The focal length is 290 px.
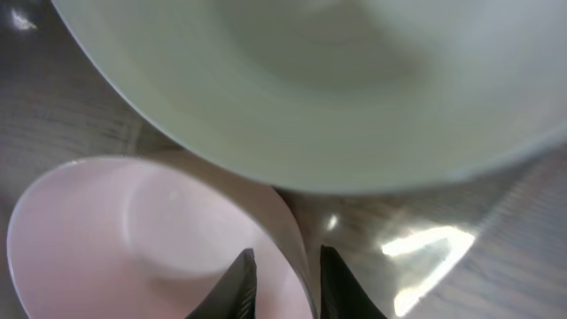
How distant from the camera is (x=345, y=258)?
13.8 cm

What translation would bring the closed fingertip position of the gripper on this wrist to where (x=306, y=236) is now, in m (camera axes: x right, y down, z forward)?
(0.012, 0.003, 0.044)

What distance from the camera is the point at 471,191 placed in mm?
116

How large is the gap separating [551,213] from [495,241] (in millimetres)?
22

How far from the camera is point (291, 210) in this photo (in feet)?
0.446

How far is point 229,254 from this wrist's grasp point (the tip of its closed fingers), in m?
0.058

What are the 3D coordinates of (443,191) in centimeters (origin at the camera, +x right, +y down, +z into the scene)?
(6.8, 1.4, 11.9)

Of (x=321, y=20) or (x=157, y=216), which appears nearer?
(x=321, y=20)

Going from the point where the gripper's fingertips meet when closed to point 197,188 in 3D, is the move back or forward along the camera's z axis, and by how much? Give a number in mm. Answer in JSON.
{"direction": "forward", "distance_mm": 42}

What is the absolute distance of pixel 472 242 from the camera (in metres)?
0.123

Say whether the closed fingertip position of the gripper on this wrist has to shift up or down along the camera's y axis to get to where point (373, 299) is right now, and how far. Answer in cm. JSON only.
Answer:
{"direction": "down", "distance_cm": 3.6}

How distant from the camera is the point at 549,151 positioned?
10.6 cm

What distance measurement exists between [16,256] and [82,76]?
8.2cm

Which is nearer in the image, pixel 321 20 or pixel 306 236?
pixel 321 20

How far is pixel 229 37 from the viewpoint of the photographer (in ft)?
0.382

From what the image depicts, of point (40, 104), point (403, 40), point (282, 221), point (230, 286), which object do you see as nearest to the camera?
point (230, 286)

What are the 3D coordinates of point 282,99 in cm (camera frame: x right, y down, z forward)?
(0.0, -2.4, 11.6)

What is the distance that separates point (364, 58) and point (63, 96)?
0.477 feet

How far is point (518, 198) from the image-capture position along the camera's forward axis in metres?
0.114

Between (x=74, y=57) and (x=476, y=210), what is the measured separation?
0.633ft

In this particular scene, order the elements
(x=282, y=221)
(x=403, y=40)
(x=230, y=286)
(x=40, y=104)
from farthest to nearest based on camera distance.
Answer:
(x=40, y=104) > (x=282, y=221) > (x=403, y=40) > (x=230, y=286)

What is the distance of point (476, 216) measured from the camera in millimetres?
119

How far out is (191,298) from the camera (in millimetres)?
151

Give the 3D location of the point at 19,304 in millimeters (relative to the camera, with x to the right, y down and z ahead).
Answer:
(-187, 104, 204)

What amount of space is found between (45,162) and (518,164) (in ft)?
0.751

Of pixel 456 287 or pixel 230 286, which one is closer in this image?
pixel 230 286

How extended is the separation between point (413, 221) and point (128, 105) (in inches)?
5.57
